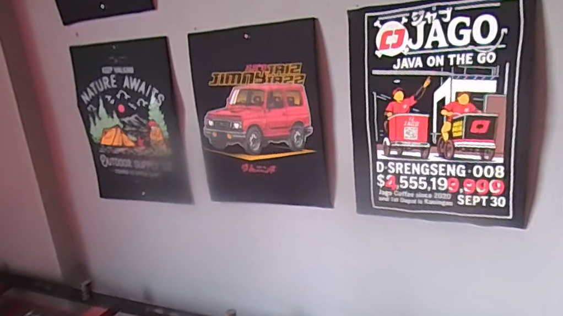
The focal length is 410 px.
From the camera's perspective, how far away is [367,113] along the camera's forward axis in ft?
2.534

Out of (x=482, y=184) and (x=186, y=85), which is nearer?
(x=482, y=184)

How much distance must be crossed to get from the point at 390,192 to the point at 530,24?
36.6 cm

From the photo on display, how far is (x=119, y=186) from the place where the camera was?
112.1cm

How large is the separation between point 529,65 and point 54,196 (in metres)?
1.256

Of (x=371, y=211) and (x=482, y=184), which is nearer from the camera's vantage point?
(x=482, y=184)

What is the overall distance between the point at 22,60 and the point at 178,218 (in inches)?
22.97

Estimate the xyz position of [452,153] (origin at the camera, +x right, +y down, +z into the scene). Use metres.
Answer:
(0.308, -0.007, 0.736)

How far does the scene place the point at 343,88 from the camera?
782 mm

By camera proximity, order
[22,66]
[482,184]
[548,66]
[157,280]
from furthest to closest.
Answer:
[157,280] → [22,66] → [482,184] → [548,66]

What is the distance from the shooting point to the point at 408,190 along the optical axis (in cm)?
78.7

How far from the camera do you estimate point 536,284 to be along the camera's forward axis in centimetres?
79.5

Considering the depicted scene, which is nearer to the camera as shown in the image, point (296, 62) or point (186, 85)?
point (296, 62)

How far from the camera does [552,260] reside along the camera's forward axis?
77.3cm

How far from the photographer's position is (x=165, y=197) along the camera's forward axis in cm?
110.4

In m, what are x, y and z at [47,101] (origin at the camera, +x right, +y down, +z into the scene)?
(-0.659, -0.159, 1.153)

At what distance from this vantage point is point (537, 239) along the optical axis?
0.790 meters

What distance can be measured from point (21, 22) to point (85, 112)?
27.8cm

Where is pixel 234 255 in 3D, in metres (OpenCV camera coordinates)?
(-0.124, 0.261, 1.091)

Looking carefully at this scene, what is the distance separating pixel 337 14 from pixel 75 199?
96.1 centimetres

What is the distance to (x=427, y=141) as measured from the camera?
746mm

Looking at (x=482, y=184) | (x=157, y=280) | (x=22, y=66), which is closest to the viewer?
(x=482, y=184)

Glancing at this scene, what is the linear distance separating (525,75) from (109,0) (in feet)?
2.878
